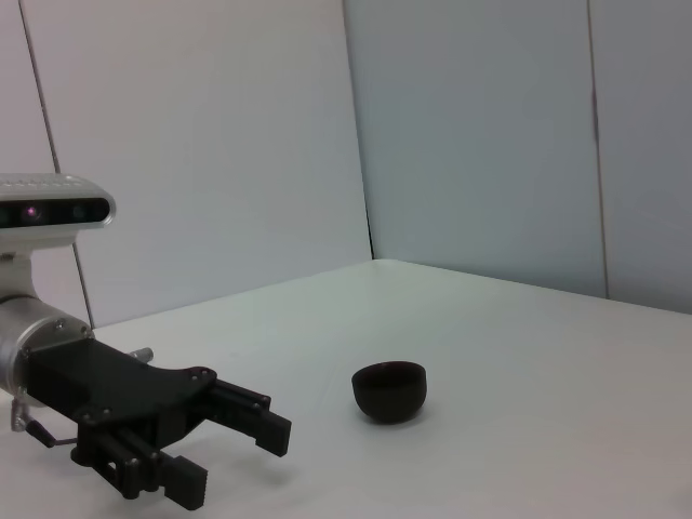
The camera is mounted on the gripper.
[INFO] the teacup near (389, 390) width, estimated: 4.9 cm
